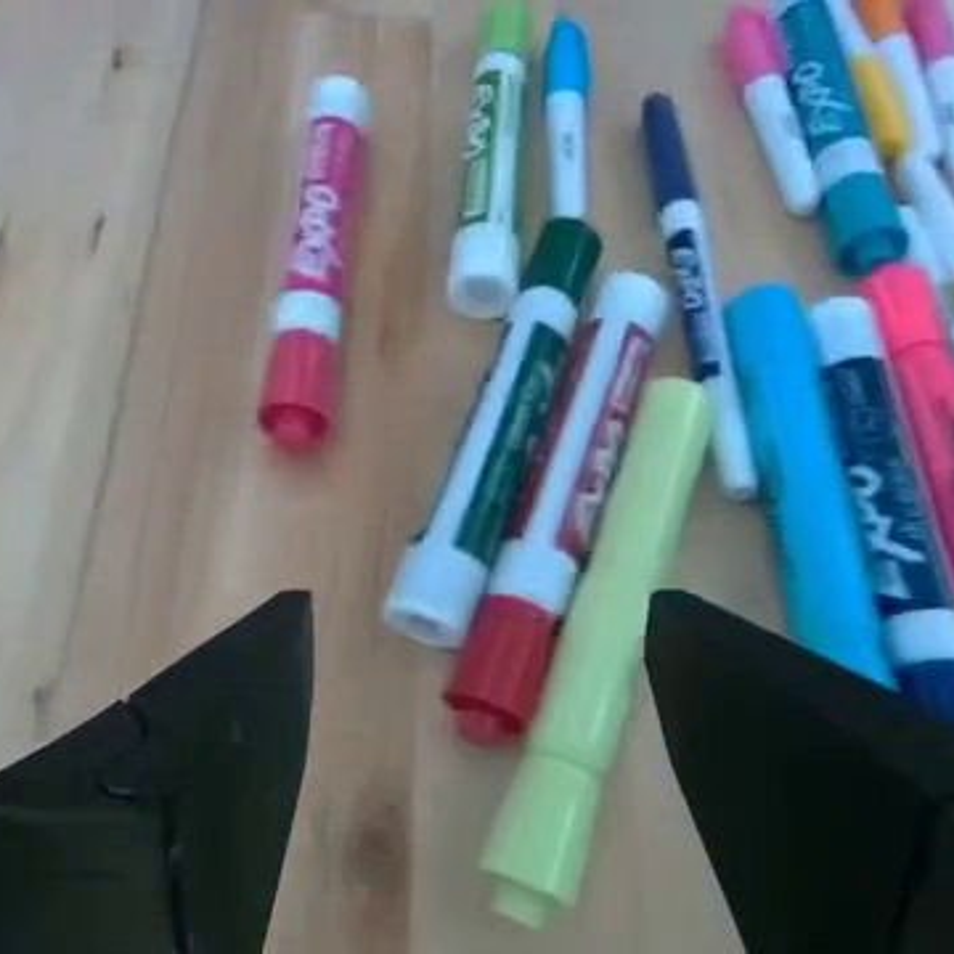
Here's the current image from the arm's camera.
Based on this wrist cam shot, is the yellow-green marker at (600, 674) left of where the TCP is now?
No
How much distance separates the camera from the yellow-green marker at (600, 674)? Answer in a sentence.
I'd estimate 7in.
